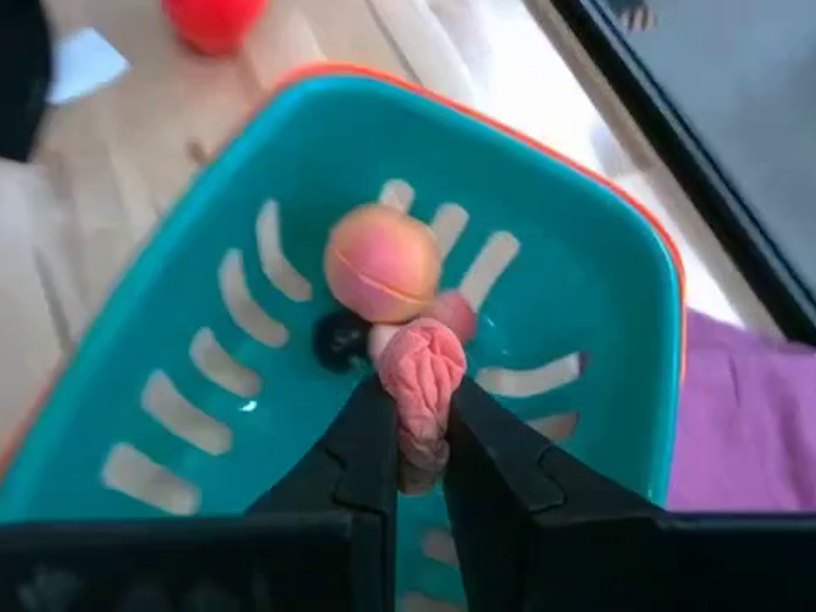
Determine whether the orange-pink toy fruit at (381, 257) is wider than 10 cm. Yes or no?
No.
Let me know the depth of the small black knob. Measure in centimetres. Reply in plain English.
Judging by eye, the small black knob is 24.3 cm from the camera.
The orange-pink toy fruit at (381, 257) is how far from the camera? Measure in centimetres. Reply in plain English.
The distance between the lens and the orange-pink toy fruit at (381, 257) is 23.2 cm.
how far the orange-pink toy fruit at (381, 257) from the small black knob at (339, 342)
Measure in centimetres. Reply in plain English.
Straight-line distance, the orange-pink toy fruit at (381, 257) to the small black knob at (339, 342): 4.2 cm.
